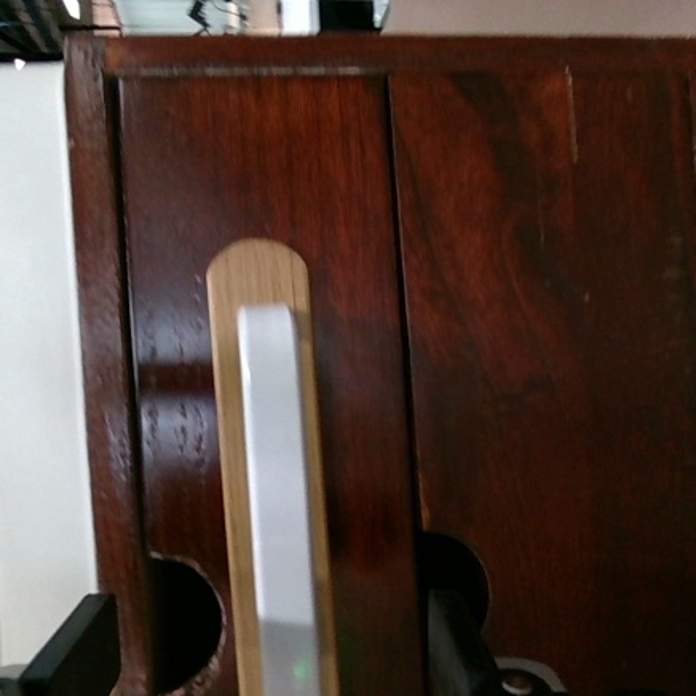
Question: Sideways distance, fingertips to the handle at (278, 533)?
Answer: Right 4 mm.

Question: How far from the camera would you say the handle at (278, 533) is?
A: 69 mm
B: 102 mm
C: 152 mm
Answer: C

